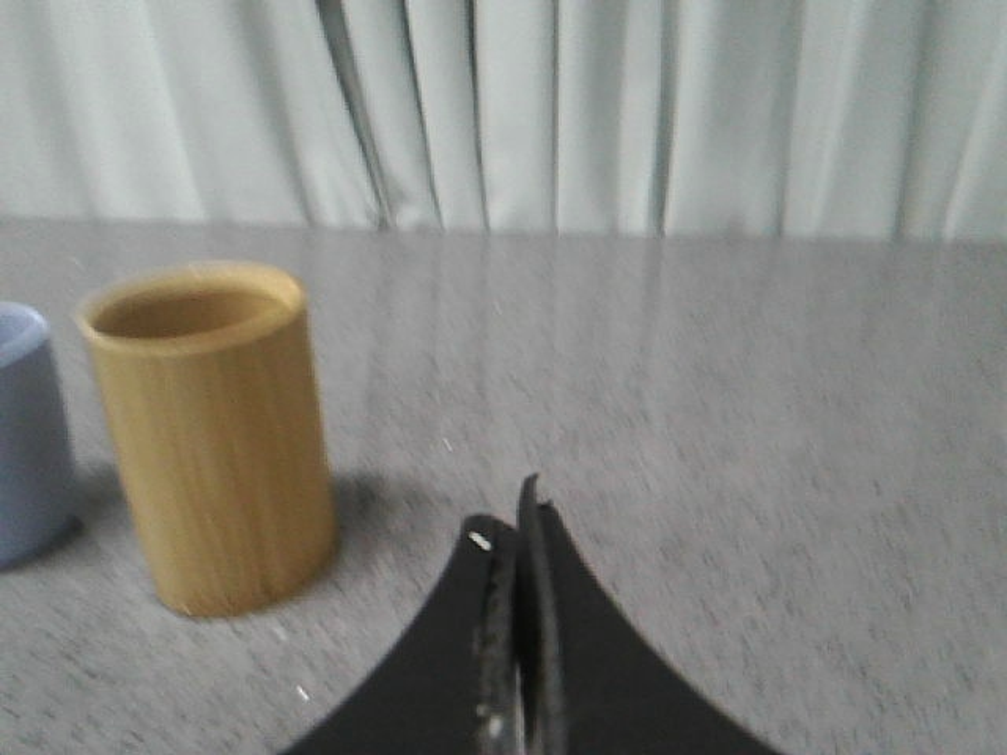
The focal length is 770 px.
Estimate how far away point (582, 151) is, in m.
0.742
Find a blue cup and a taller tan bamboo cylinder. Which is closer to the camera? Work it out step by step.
Blue cup: pixel (36, 463), depth ≈ 34.7 cm
Taller tan bamboo cylinder: pixel (200, 349), depth ≈ 26.6 cm
Compare the depths: 26.6 < 34.7
Closer to the camera: taller tan bamboo cylinder
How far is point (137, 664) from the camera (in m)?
0.303
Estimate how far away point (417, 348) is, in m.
0.551
